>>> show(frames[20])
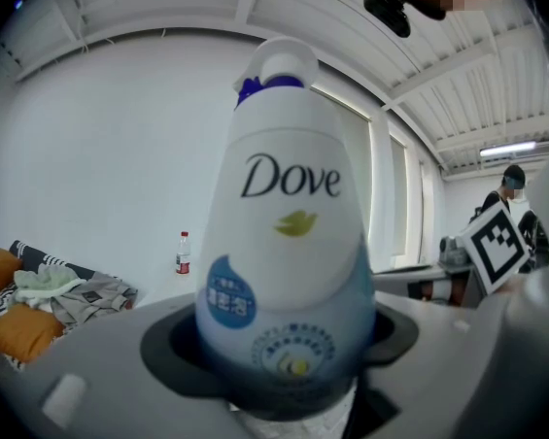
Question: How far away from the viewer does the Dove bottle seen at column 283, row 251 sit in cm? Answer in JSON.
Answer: {"result_cm": 5.6}

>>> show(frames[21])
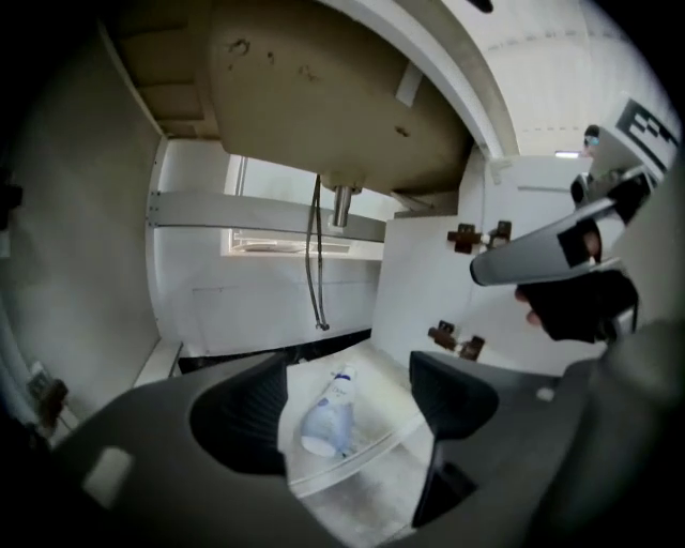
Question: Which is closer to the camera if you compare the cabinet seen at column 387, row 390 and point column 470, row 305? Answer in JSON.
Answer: {"result": "point column 470, row 305"}

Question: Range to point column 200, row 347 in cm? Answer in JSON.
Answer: {"result_cm": 38.2}

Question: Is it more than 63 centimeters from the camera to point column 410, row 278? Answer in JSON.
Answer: {"result": false}

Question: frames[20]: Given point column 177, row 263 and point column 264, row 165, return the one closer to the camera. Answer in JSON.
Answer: {"result": "point column 264, row 165"}

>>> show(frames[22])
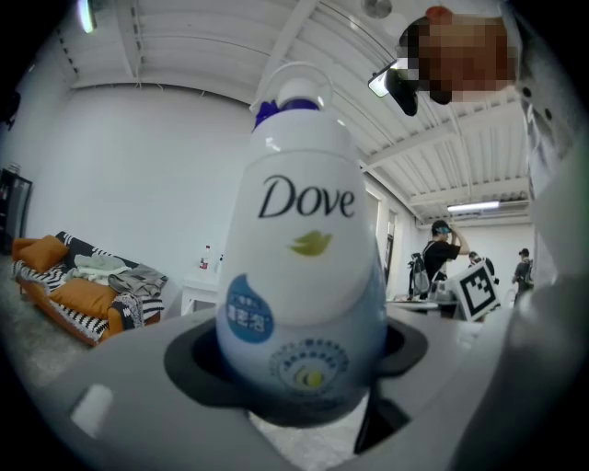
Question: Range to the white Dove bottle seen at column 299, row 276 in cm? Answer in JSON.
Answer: {"result_cm": 5.3}

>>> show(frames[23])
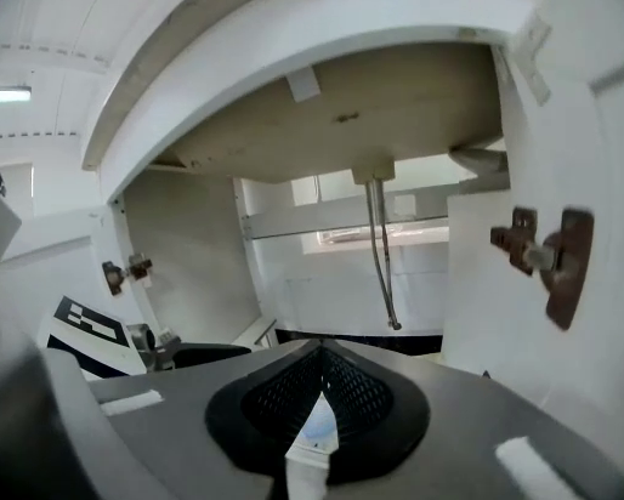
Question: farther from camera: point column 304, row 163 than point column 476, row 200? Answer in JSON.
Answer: {"result": true}

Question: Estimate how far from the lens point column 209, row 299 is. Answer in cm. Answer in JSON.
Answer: {"result_cm": 46.3}

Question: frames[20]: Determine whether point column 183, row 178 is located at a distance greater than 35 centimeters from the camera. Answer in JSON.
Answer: {"result": true}

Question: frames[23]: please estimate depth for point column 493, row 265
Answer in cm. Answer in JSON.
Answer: {"result_cm": 13.6}

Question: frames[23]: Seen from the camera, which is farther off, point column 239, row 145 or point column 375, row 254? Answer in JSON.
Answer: {"result": "point column 375, row 254"}

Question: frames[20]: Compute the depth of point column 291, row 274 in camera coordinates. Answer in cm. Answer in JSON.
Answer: {"result_cm": 5.4}

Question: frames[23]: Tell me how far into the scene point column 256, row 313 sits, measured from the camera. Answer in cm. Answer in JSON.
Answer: {"result_cm": 63.8}

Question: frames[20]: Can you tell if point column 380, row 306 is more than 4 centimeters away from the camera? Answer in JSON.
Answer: {"result": true}

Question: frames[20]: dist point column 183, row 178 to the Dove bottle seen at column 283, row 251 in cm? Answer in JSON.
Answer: {"result_cm": 92.9}

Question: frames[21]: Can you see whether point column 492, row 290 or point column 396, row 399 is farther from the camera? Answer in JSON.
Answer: {"result": "point column 396, row 399"}

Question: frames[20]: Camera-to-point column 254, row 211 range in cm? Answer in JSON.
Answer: {"result_cm": 6.0}

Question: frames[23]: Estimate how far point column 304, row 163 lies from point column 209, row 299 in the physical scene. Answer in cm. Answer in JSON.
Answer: {"result_cm": 42.5}

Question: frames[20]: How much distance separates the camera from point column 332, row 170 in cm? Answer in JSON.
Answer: {"result_cm": 6.6}

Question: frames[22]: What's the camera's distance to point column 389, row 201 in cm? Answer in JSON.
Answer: {"result_cm": 269.6}

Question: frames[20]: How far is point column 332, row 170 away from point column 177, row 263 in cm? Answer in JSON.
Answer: {"result_cm": 73.5}

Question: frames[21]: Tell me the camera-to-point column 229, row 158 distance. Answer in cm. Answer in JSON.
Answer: {"result_cm": 31.8}

